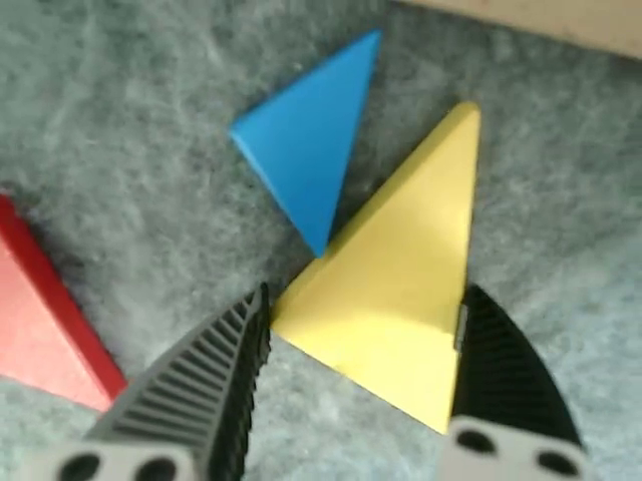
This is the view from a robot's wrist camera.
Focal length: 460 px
Q1. Distance from camera to the surface at <283, 428> minus distance to the surface at <521, 123>: what is it?
A1. 4 centimetres

Q2. Distance from camera to the surface at <376, 432> minus distance to the surface at <395, 86>: what is it?
A2. 4 centimetres

Q3. Tell me how far into the scene the surface at <452, 186> sits, measured from the camera.
A3. 9 centimetres

Q4. what depth is the surface at <94, 274> at
A4. 11 centimetres

Q5. What is the direct line distance between the surface at <376, 432> and the surface at <283, 428>?
A5. 3 centimetres

Q6. how far is it the surface at <496, 322> to the surface at <452, 186>
A6. 3 centimetres

Q7. Give the depth of the surface at <496, 322> relative to the camera.
A7. 10 centimetres

Q8. What's the spatial distance between the surface at <521, 123> and the surface at <395, 86>?
A8. 3 centimetres

